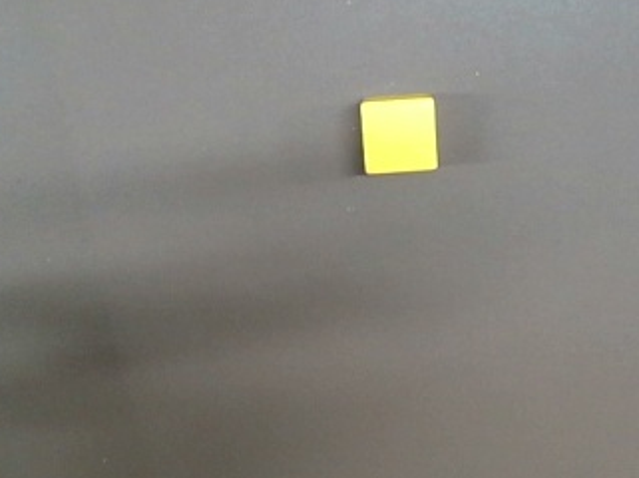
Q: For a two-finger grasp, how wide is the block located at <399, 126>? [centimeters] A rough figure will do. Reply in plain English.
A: The width across the block located at <399, 126> works out to 5 cm.
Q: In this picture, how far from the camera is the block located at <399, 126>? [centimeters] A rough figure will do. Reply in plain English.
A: The depth of the block located at <399, 126> is 55 cm.
